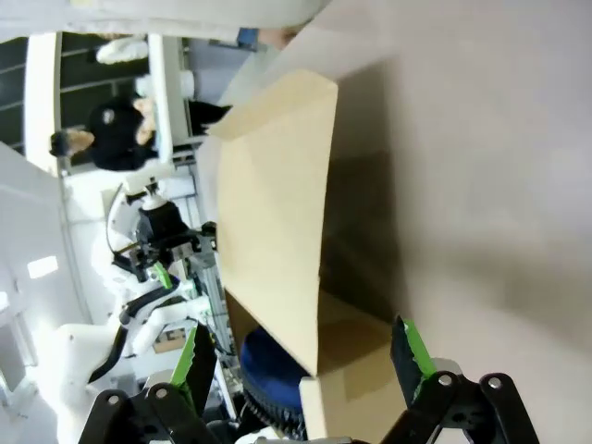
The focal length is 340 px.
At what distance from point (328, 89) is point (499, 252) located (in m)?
0.138

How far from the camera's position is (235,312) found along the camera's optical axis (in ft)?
1.370

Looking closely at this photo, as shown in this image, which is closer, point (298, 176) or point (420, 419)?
point (420, 419)

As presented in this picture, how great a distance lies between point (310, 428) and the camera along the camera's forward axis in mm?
222

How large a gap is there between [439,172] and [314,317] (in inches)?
4.66

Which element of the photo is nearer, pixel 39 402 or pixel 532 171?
pixel 532 171

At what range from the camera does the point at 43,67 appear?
422.9cm

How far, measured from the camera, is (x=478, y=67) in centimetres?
14.8

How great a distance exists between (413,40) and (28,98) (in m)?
6.473

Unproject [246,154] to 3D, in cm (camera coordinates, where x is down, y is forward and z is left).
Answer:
(-7.4, 31.7, 4.7)

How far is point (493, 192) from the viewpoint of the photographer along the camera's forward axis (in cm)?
16.0

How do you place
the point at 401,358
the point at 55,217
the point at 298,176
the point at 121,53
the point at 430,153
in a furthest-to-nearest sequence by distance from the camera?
the point at 55,217 > the point at 121,53 > the point at 298,176 > the point at 430,153 > the point at 401,358

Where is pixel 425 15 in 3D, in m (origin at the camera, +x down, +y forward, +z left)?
(-0.132, 0.167, -0.079)

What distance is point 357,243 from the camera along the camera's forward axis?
29.1 cm

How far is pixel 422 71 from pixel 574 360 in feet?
0.619

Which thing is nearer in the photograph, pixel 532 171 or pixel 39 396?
pixel 532 171

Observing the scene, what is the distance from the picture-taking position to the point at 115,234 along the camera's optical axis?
0.484m

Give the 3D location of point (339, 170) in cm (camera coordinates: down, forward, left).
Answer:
(-5.3, 29.4, -3.8)

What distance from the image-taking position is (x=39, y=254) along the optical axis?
3.309 m

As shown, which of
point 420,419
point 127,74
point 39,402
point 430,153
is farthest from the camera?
point 127,74

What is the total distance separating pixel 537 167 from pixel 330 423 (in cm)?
21.0

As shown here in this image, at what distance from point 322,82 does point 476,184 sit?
4.33 inches

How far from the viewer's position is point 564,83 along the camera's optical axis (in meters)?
0.106
